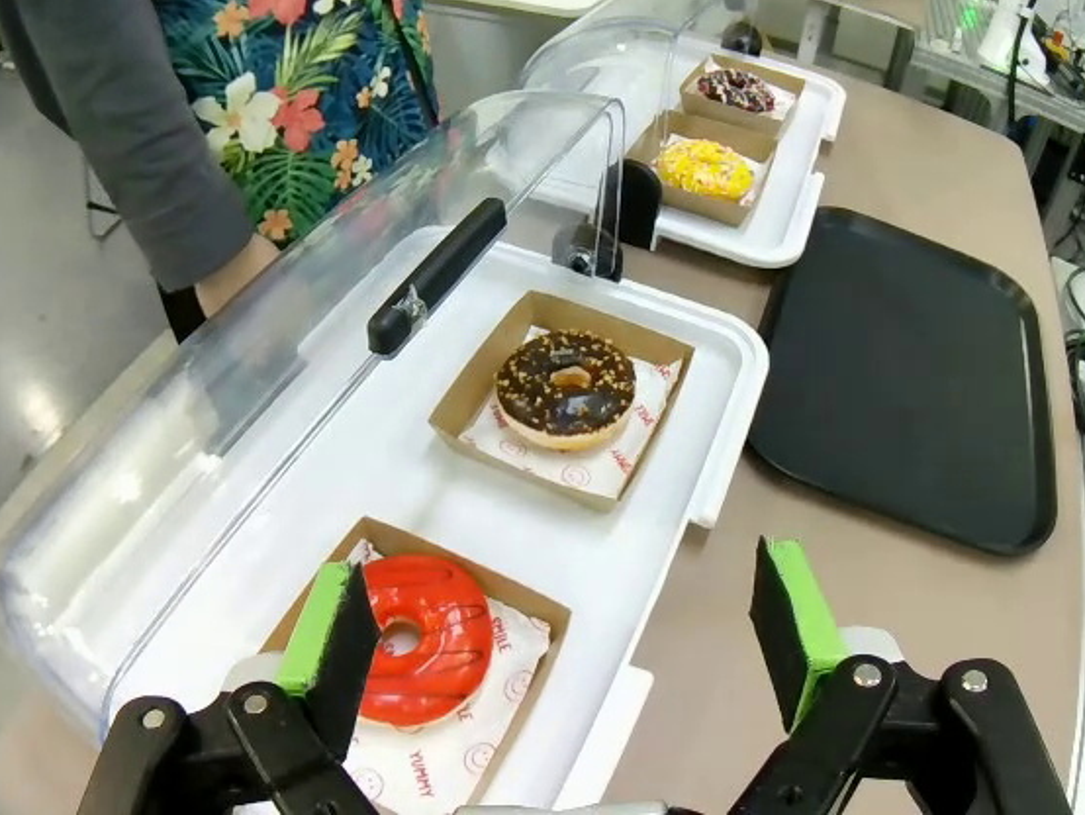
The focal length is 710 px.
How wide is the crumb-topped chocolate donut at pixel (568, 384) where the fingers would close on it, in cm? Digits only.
8.9

